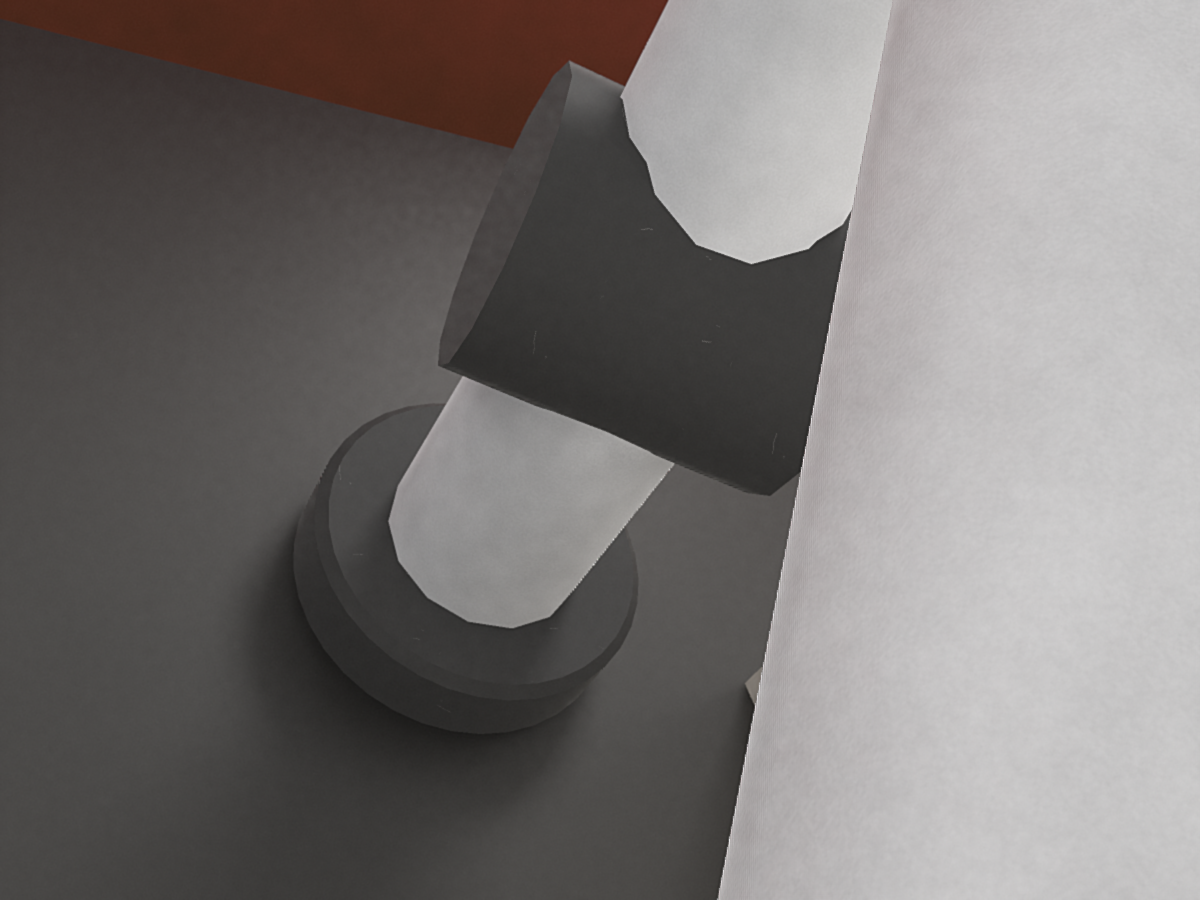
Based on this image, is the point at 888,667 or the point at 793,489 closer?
the point at 888,667

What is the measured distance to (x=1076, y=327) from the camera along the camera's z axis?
0.606 ft

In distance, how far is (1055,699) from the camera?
162mm

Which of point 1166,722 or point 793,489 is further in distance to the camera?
point 793,489

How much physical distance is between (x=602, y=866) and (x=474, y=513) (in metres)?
0.142

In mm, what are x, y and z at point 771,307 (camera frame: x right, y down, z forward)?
(48, -40, 453)

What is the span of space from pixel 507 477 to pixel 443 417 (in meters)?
0.047

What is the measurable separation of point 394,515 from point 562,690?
8.6 centimetres

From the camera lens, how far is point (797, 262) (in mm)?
457

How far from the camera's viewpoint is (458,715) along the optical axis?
0.576 metres

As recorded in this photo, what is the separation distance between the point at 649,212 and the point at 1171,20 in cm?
24.5

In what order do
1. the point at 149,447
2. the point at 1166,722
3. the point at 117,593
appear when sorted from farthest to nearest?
the point at 149,447 > the point at 117,593 > the point at 1166,722

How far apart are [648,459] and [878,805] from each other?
0.346 meters

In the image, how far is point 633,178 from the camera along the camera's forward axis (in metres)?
0.446

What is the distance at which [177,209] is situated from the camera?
2.221 feet

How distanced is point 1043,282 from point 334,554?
40.9 cm

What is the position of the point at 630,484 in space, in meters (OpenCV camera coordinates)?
(0.010, 0.011, 0.518)

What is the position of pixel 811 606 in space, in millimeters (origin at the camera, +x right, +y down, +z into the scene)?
(24, 18, 189)

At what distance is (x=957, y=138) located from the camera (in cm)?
21.2

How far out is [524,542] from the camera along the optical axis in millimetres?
538

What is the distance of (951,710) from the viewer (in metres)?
0.166

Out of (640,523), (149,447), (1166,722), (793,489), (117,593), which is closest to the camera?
(1166,722)
